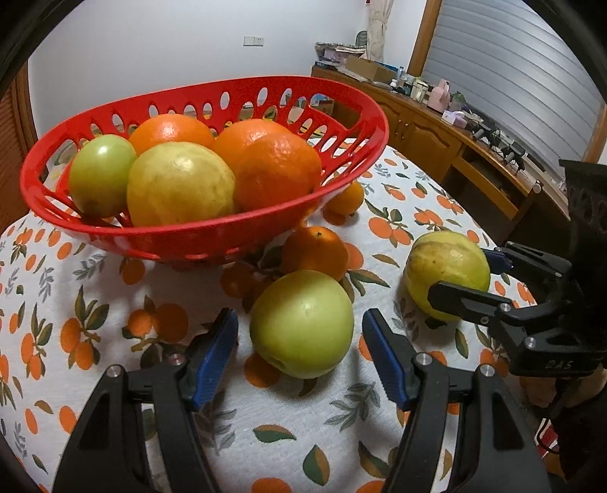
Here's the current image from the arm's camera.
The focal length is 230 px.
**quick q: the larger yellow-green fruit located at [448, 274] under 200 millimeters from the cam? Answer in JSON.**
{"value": true}

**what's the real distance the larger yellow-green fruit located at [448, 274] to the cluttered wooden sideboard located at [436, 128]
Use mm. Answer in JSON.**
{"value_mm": 1284}

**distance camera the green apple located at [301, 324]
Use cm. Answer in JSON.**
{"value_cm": 9.1}

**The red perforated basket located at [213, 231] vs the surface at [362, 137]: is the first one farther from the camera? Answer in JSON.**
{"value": false}

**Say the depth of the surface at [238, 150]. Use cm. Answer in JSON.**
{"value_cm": 13.1}

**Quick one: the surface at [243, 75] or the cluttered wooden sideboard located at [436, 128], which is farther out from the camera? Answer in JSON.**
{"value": "surface at [243, 75]"}

